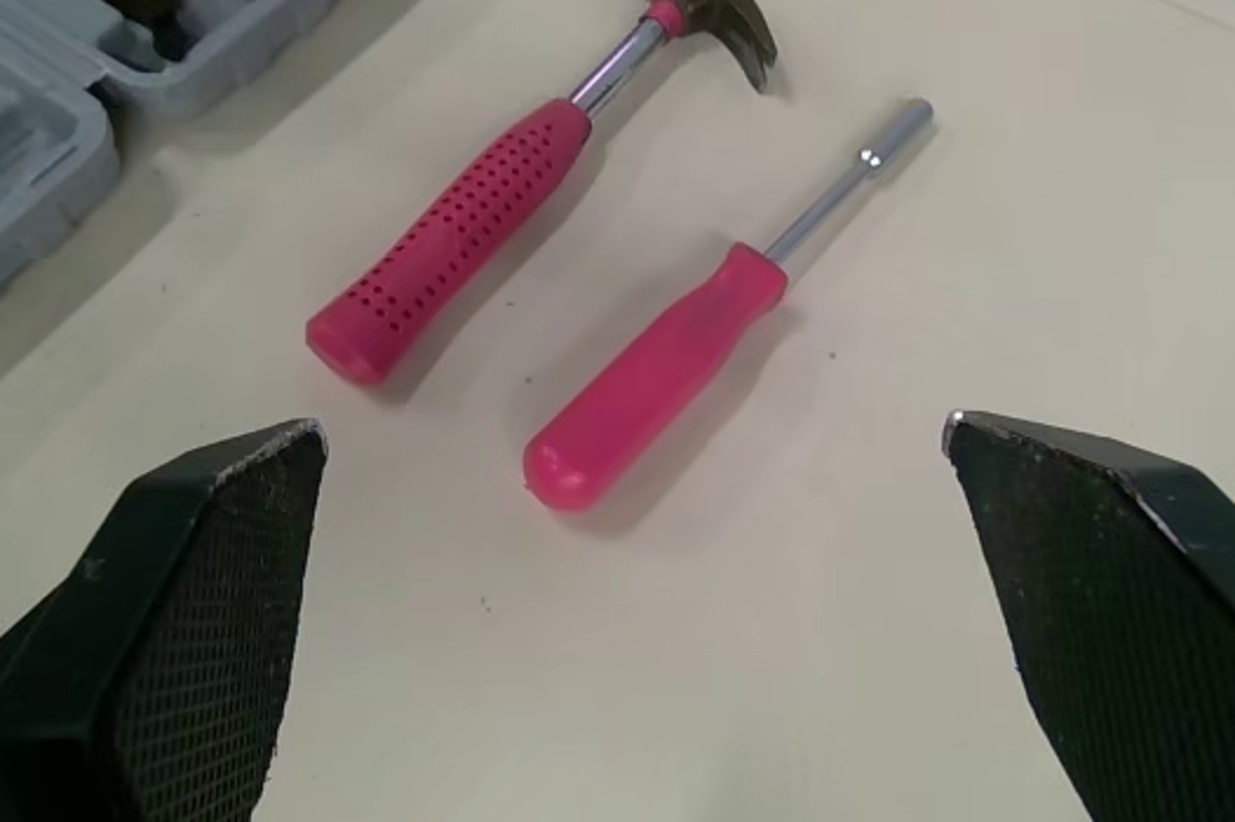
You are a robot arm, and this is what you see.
From the image, the width of the hot-pink plastic handle at 372,325 is estimated at 1.9 cm.
